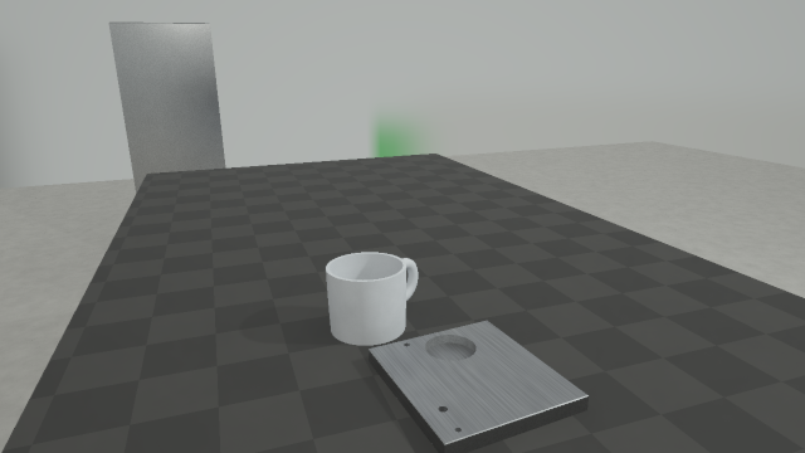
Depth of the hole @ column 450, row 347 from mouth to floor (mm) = 8
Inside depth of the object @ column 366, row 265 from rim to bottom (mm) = 55
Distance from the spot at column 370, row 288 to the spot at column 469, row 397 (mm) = 123
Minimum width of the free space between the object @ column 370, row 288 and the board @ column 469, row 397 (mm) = 22
